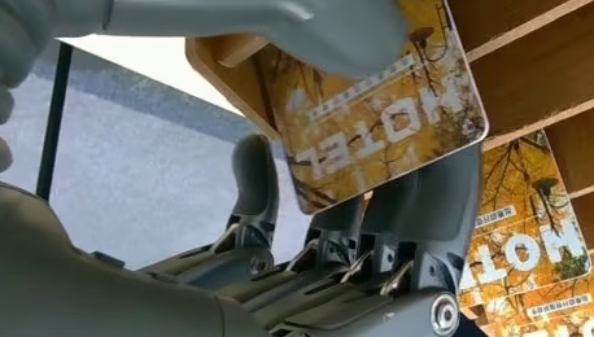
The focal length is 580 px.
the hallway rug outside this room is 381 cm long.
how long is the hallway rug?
381 cm

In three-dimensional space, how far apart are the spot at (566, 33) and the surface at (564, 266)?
0.059 m

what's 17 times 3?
51

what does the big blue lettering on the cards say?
it's white, and it says hotel

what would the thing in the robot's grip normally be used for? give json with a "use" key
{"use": "unlocking a hotel room door"}

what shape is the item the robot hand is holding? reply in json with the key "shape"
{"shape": "rectangle with rounded corners"}

